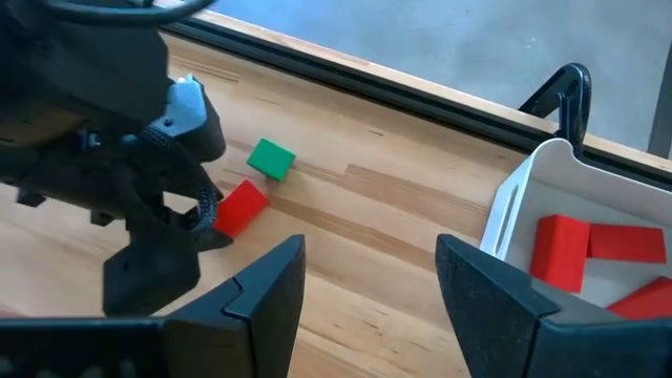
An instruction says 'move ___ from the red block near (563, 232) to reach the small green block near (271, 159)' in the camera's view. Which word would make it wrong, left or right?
Right.

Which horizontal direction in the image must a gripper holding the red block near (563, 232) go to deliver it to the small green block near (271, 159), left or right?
Left.

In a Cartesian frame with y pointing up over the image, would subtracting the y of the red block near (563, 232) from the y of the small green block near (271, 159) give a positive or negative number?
Positive.

